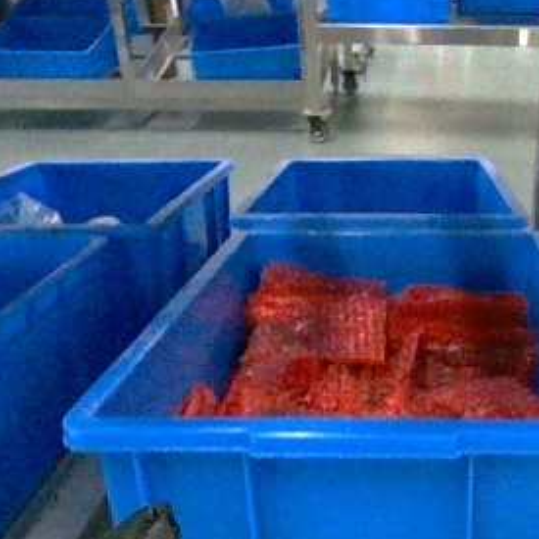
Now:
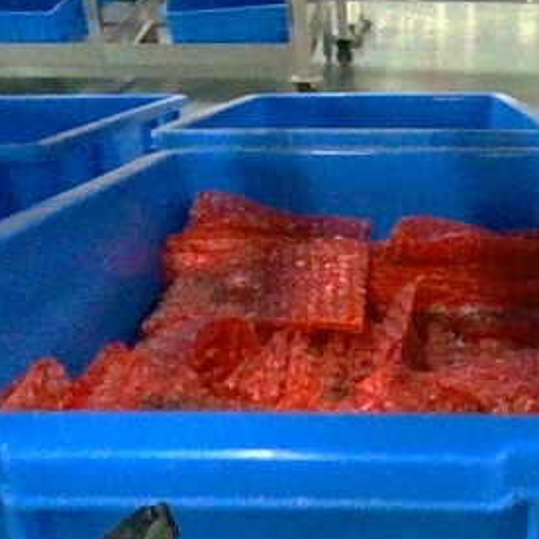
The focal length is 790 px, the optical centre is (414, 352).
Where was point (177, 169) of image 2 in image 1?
[251, 246]
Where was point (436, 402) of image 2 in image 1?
[430, 411]
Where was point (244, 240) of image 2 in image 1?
[300, 298]
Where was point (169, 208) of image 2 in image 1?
[246, 273]
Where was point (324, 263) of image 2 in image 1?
[357, 316]
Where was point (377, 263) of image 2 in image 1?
[392, 316]
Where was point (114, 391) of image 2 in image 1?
[251, 404]
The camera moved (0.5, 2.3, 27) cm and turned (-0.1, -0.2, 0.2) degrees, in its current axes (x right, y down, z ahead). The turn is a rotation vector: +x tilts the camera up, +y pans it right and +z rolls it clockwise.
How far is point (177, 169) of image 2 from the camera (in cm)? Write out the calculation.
In image 1: (251, 246)
Lens distortion: small
With the camera's turn undone = (251, 246) rotated by (0.1, 0.2, -0.2) degrees = (253, 245)
Parallax in x = 253 - 177 = 76 px
Pixels from centre = 253 - 414 = -161 px
Depth = (focal length * move right - pixels from centre * move ahead) / parallax = (790 * 0.5 - (-161) * 27) / 76 = (395 - (-4347)) / 76 = 4742 / 76 = 62.4 cm
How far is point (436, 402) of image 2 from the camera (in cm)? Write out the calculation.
In image 1: (430, 411)
Lens distortion: small
With the camera's turn undone = (430, 411) rotated by (0.1, 0.2, -0.2) degrees = (433, 410)
Parallax in y = 410 - 402 = 8 px, too small to triangulate
Estimated depth ≈ 36.6 cm
